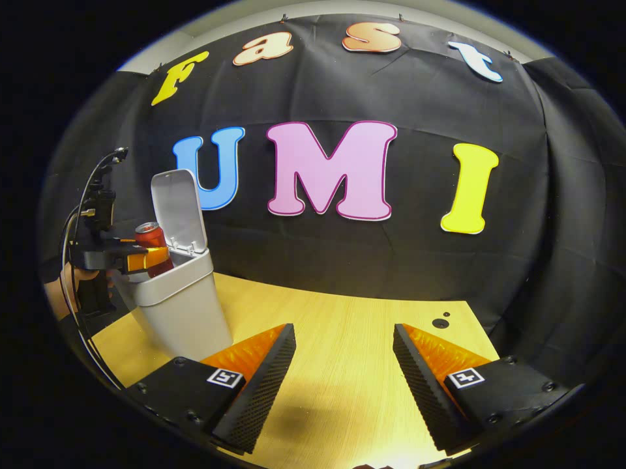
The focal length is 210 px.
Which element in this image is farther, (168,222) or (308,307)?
(308,307)

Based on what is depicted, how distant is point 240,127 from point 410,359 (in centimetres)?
69.1

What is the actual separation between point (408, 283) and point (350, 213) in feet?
1.103

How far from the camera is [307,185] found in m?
0.552

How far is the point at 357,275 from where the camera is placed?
65.1 centimetres

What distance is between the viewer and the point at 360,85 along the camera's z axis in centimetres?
41.4

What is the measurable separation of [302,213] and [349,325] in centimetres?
39.7

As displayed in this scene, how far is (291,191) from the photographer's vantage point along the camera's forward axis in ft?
1.868

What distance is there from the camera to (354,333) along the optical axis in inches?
20.08

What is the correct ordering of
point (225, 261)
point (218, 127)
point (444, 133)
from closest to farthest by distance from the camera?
1. point (444, 133)
2. point (218, 127)
3. point (225, 261)

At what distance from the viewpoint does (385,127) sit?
44.3 centimetres

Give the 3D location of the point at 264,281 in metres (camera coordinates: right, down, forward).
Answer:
(-0.191, 0.204, 0.768)

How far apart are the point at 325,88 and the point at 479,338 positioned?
3.125ft

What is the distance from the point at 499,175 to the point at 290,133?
62.1 centimetres

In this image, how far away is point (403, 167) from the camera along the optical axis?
473 millimetres

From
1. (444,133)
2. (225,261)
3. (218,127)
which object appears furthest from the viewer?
(225,261)

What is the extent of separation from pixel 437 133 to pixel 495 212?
0.321 meters

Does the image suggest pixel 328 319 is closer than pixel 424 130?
No

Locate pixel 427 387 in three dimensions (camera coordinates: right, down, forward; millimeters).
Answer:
(49, 80, 58)

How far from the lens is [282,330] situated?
0.437ft

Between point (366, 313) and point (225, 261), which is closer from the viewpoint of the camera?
point (366, 313)

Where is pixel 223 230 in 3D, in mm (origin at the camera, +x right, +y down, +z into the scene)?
(-320, -19, 693)

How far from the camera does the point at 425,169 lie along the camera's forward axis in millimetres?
460
